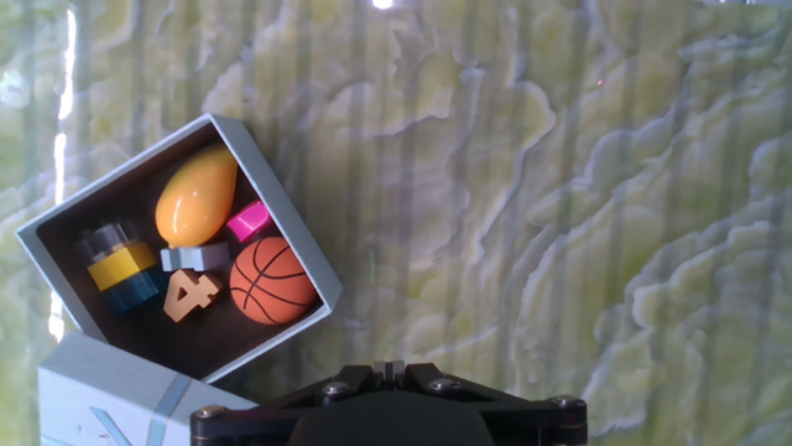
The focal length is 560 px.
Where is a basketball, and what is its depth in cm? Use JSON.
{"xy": [272, 280], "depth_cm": 36.3}
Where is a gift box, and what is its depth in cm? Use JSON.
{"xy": [186, 248], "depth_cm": 39.5}
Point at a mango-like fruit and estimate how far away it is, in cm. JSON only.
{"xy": [194, 198], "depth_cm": 38.3}
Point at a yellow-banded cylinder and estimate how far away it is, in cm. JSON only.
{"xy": [119, 264], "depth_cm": 38.8}
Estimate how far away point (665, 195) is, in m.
0.420
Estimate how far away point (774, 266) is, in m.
0.426
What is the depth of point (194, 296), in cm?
40.6
